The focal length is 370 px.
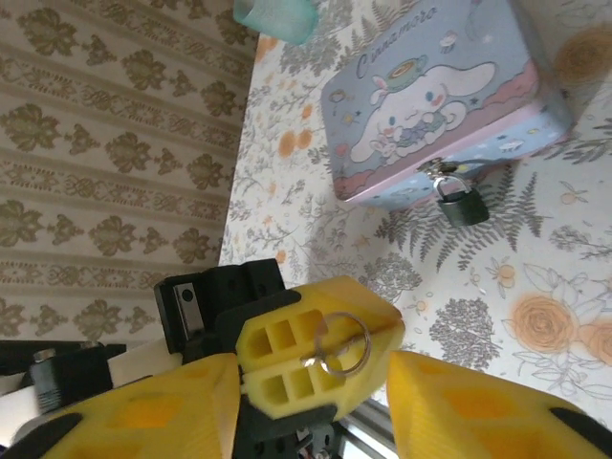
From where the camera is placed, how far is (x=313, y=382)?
136 millimetres

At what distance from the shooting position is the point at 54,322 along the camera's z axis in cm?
57.2

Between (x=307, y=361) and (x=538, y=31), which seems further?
(x=538, y=31)

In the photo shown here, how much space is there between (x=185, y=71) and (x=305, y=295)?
641 mm

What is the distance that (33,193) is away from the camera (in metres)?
0.542

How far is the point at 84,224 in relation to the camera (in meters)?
0.587

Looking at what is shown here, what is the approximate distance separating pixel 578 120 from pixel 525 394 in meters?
0.269

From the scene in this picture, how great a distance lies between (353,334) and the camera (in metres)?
0.135

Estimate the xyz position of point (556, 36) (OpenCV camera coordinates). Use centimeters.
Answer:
(18.8, -14.7, 28.1)

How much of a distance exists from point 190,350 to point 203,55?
65.1 centimetres

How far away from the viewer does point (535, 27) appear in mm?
294

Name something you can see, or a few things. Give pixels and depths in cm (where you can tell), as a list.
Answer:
- wire ring (336, 344)
- small dark squarish padlock (463, 204): 29.3 cm
- pale blue cartoon-printed rectangular tin (441, 87): 26.6 cm

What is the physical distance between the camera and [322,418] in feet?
0.452

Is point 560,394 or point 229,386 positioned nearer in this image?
point 229,386

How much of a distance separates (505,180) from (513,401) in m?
0.268

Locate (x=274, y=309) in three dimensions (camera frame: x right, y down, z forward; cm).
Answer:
(-1.3, 3.1, 14.6)

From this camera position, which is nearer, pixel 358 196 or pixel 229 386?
pixel 229 386

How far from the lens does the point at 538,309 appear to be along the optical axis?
26.5 cm
